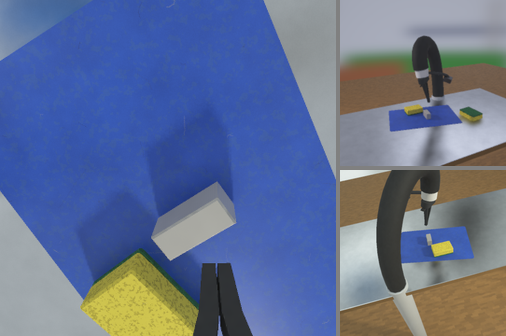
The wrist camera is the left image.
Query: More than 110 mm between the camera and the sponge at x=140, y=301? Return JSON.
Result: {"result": true}
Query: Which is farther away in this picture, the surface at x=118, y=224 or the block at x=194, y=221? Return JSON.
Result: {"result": "surface at x=118, y=224"}
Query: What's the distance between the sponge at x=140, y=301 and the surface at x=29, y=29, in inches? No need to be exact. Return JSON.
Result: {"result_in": 8}
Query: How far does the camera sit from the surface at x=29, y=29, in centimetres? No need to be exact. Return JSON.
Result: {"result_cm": 21}
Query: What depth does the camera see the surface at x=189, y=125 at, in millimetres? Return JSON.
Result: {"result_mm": 217}
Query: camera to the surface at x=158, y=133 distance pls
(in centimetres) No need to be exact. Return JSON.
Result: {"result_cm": 22}
